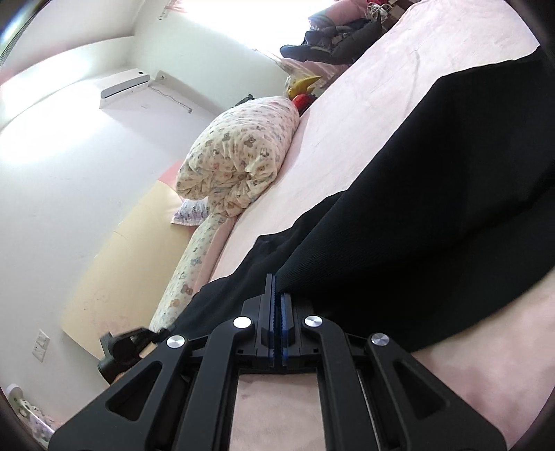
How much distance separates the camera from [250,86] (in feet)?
6.914

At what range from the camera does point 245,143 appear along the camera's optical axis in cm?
71.7

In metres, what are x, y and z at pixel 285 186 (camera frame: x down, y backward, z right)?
(-0.109, -0.583, 0.021)

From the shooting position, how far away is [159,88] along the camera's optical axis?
213.5 cm

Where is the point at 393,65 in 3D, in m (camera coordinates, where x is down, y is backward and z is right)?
(-0.421, -0.381, 0.302)

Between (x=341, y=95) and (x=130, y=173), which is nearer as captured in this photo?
(x=341, y=95)

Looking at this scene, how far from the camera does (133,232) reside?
3.541ft

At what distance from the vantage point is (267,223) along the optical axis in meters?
0.525

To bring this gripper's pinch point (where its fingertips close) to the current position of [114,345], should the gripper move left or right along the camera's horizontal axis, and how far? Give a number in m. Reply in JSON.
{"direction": "left", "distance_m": 0.235}

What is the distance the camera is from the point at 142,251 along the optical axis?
1048mm

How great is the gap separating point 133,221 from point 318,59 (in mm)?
1714

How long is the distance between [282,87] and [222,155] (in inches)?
72.59

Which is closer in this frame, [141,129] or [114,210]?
[114,210]

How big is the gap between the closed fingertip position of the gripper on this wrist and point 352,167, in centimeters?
25.2

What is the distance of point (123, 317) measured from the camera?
0.793m

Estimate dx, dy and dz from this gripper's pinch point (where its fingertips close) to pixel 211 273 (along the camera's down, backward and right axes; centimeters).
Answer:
(13.8, -63.0, -24.7)

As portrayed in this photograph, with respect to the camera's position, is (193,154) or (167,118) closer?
(193,154)

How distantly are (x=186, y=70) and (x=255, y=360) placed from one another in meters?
3.035

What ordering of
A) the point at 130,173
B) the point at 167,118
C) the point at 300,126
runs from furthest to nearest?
1. the point at 167,118
2. the point at 130,173
3. the point at 300,126

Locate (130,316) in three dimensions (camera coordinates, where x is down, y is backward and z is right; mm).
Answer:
(453, -822, -744)

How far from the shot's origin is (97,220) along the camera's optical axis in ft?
3.359

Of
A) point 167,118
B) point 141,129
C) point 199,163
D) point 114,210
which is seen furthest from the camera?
point 167,118

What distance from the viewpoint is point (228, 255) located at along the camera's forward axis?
699 mm

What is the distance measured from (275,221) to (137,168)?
5.050ft

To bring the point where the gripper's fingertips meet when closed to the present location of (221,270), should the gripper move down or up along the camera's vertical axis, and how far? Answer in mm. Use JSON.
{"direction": "down", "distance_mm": 104}

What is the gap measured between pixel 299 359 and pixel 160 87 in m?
3.251

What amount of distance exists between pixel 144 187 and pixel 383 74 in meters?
1.617
